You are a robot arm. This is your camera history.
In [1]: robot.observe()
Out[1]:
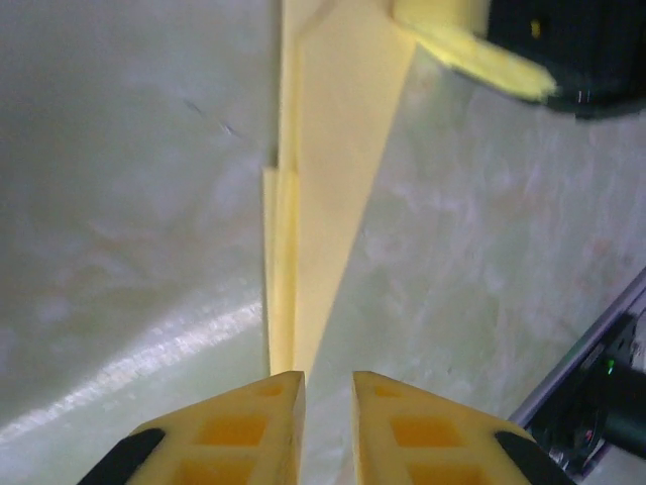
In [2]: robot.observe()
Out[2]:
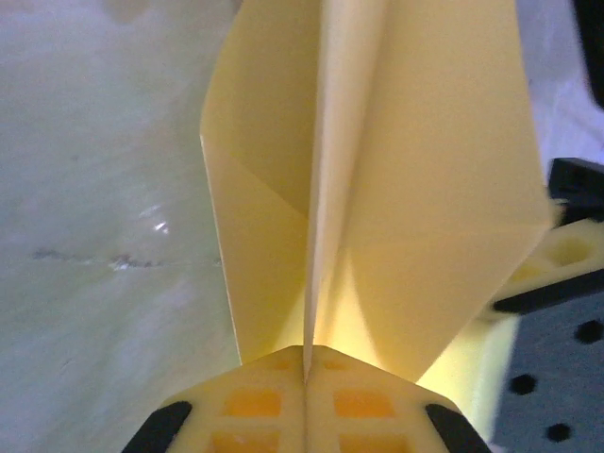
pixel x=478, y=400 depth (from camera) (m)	0.083
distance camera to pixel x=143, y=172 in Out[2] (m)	0.060
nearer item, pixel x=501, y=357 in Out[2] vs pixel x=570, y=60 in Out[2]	pixel x=501, y=357 in Out[2]
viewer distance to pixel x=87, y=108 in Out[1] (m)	0.094
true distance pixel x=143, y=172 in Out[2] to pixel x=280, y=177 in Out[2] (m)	0.026
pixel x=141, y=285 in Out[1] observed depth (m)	0.108
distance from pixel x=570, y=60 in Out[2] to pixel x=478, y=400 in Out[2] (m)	0.253
